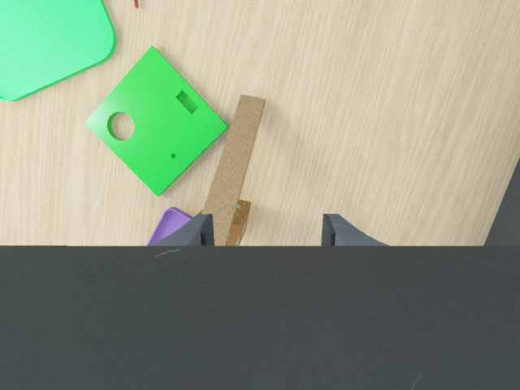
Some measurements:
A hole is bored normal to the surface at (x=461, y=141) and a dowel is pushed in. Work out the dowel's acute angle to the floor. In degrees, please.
90
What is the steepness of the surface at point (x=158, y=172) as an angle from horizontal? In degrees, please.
0
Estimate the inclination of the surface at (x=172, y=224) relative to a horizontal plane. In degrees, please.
0
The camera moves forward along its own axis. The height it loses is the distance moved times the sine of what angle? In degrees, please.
78
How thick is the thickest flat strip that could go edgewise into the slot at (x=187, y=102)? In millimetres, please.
17
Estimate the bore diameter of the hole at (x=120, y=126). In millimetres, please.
48
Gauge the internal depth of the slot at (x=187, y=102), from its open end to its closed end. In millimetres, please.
14
